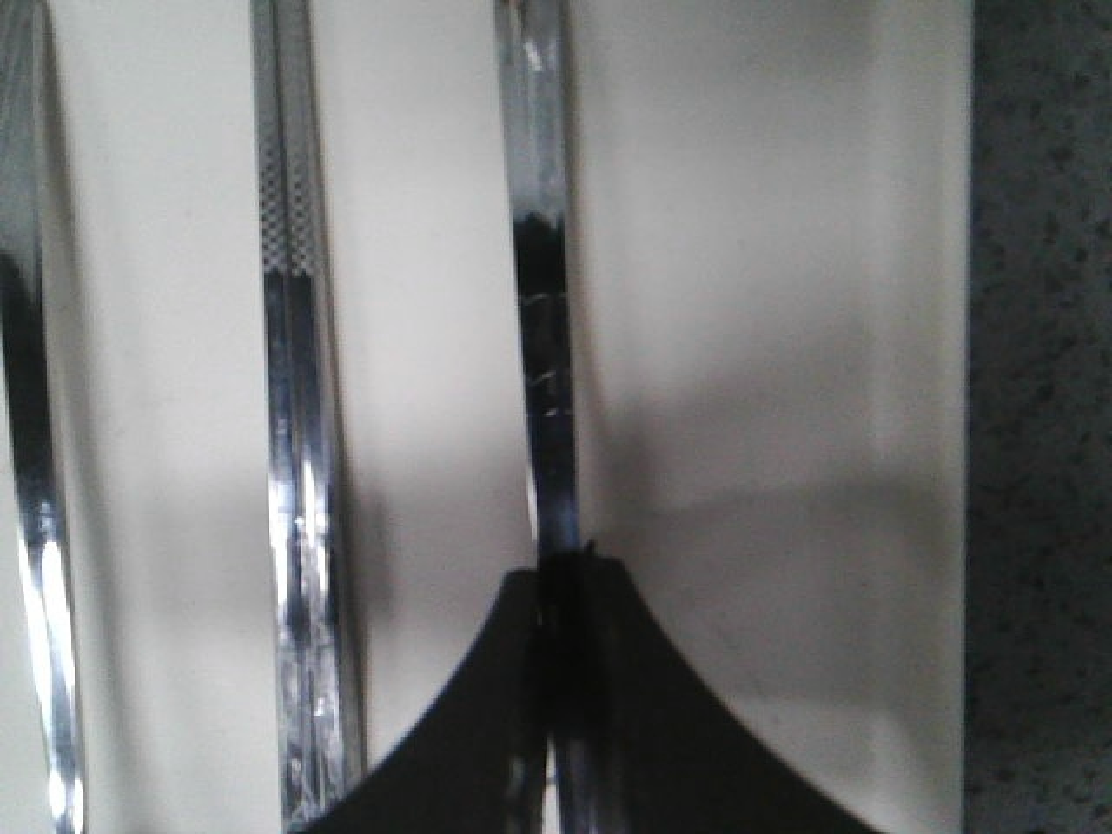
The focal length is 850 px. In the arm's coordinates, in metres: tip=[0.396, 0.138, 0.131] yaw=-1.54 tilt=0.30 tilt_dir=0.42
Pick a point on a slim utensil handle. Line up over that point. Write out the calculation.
Slim utensil handle: at (318, 704)
Going straight down, the gripper lands at: (582, 600)
Error right in the image ≈ -0.042 m
Error up in the image ≈ -0.017 m
Image right, in the arm's axes = (cos(yaw), sin(yaw)) = (cos(-1.54), sin(-1.54)) = (0.031, -1.000)
Image up, in the arm's axes = (-sin(yaw), cos(yaw)) = (1.000, 0.031)
Move = error right * image right + error up * image up = -0.042 * (0.031, -1.000) + (-0.017) * (1.000, 0.031) = (-0.018, 0.041) m
Goal = tip + move = (0.396, 0.138) + (-0.018, 0.041) = (0.378, 0.179) m
Distance to move = sqrt((-0.018)^2 + 0.041^2) = 0.045 m
Already lined up (within 0.02 m)? 0.045 >= 0.02, so no
